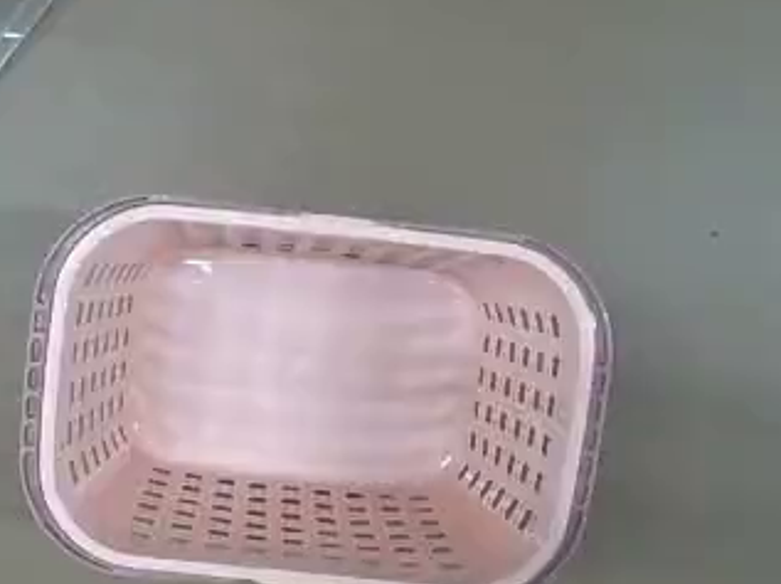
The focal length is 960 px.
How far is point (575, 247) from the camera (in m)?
0.66
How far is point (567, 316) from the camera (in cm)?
50.3
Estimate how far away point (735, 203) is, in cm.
66.3
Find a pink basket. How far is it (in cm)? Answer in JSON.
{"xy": [289, 400], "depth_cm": 66.7}
